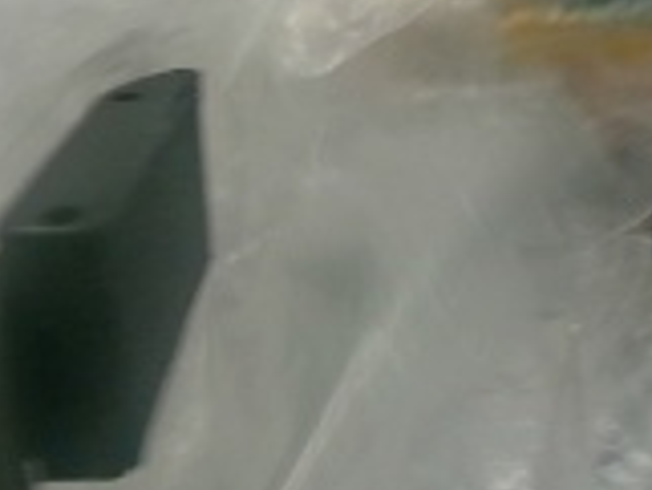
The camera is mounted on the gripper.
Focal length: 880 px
Query: Find the depth of pixel (496, 439).
A. 0.062 metres B. 0.135 metres C. 0.296 metres
Result: B
Query: Determine whether pixel (236, 419) is positioned at a distance of less than 0.2 metres from the camera.
A. Yes B. No
Result: A
Query: How far is pixel (261, 330) from pixel (236, 419)?
A. 0.015 metres B. 0.033 metres
Result: A
Query: From the viewpoint of this shot, is pixel (330, 172) under 0.3 metres away?
A. Yes B. No
Result: A
Query: Tell me how far into the scene pixel (362, 135) sits, measured from the camera.
A. 0.285 metres B. 0.161 metres C. 0.052 metres D. 0.091 metres
Result: B
Query: Tell me the distance from the viewpoint to pixel (475, 451).
A. 0.279 metres B. 0.134 metres C. 0.064 metres
Result: B
Query: Has pixel (261, 330) got more than 0.065 metres of space between it and the camera?
A. Yes B. No
Result: A
